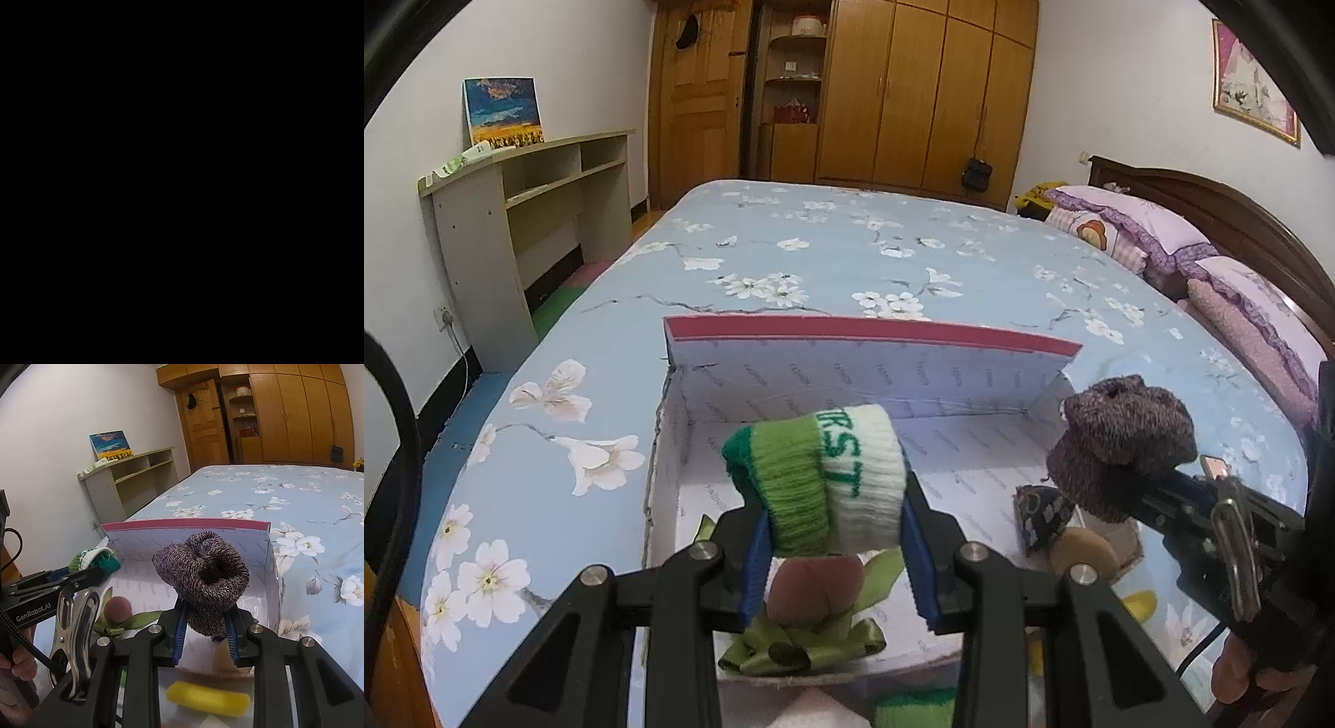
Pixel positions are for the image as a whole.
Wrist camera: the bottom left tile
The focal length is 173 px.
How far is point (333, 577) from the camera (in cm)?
20.1
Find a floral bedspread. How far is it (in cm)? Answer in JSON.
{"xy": [333, 521], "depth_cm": 35.9}
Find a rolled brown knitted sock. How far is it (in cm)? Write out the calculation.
Location: (204, 571)
Opposite edges: (179, 602), (245, 562)
Size in pixels = √((245 − 179)² + (602 − 562)²) = 77 px
Physical size ≈ 4.8 cm
Distance from the camera = focal length × physical size ÷ size in pixels = 173 × 4.8 ÷ 77 = 10.8 cm
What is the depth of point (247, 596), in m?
0.221
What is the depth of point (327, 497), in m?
0.486
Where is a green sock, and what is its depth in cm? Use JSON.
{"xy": [95, 560], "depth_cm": 16.7}
